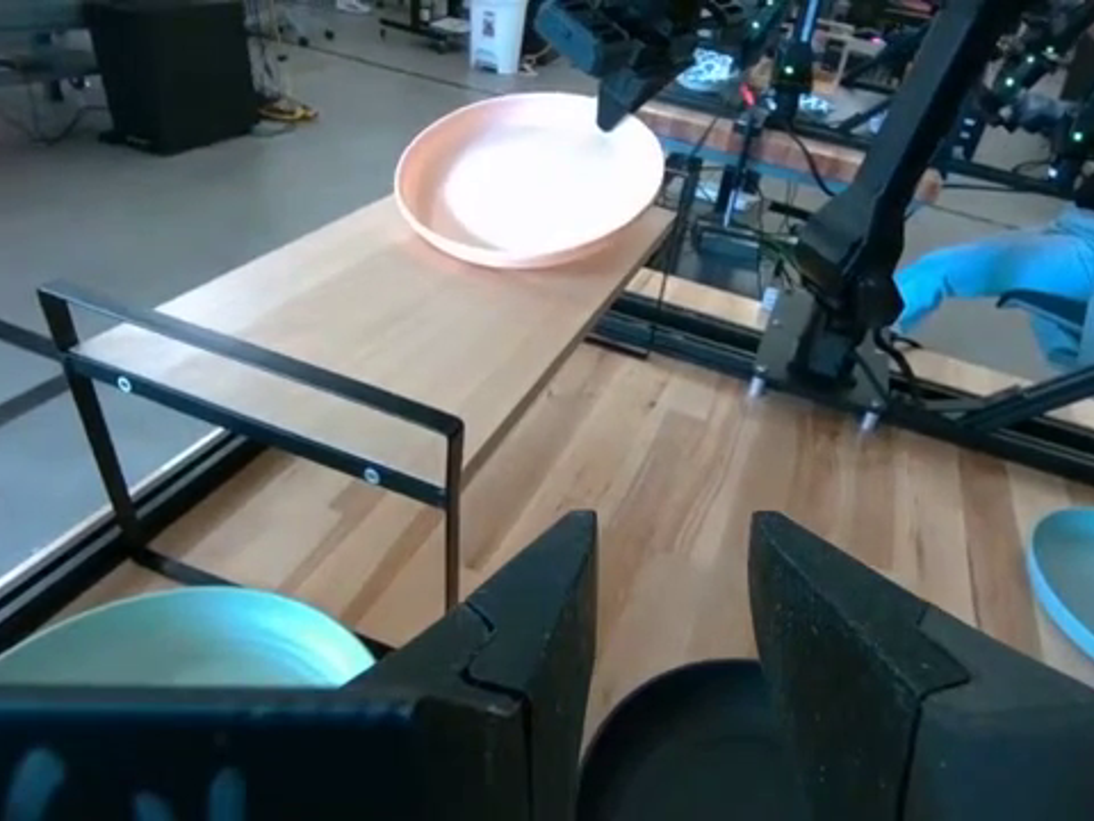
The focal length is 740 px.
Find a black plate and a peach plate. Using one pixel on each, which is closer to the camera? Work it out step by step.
Black plate: at (689, 760), depth ≈ 37.4 cm
Peach plate: at (523, 185), depth ≈ 55.3 cm
Depths: 37.4 < 55.3
Answer: black plate
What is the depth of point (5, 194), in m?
2.761
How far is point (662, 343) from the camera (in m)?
0.734
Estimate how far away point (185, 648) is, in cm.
37.2
